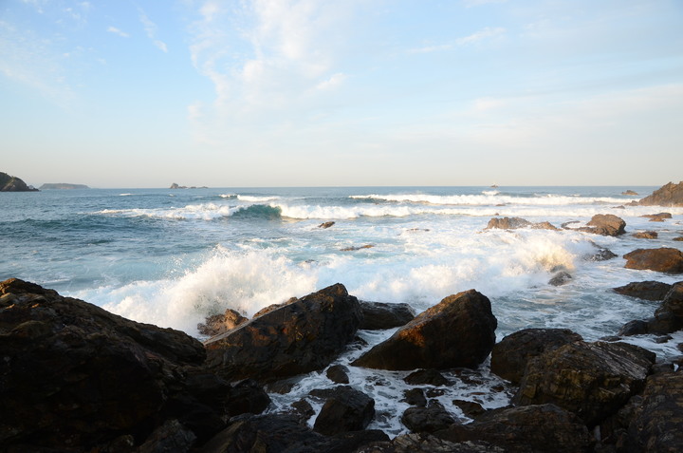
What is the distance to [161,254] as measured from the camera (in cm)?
1509

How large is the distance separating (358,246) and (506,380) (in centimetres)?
1096

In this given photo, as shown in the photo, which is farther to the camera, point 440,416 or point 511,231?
point 511,231

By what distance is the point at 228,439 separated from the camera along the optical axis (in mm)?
3207

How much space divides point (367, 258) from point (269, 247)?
530 cm

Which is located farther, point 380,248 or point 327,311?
point 380,248

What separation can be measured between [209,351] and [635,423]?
4900 mm

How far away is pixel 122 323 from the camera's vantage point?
12.2 feet

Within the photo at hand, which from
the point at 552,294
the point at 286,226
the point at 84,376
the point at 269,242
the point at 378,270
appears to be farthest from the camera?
the point at 286,226

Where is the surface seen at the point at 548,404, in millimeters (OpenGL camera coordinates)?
(1913, -1637, -3482)

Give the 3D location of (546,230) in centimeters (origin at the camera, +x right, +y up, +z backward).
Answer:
(954, -18, -1753)

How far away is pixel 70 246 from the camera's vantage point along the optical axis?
55.9ft

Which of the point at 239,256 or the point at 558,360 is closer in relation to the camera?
the point at 558,360

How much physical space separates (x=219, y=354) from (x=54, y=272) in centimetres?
1041

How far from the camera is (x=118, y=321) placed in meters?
3.69

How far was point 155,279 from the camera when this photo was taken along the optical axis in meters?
11.4

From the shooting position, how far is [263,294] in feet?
31.3

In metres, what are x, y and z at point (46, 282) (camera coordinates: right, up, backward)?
(-8.70, -1.65, -11.11)

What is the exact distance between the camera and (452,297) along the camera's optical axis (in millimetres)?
6020

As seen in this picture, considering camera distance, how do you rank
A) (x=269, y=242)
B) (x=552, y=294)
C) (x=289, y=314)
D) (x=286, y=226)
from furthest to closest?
(x=286, y=226) > (x=269, y=242) > (x=552, y=294) > (x=289, y=314)

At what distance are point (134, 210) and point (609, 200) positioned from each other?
57.6 metres

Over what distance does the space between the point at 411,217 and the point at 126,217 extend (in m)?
22.2

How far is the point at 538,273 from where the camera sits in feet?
37.8
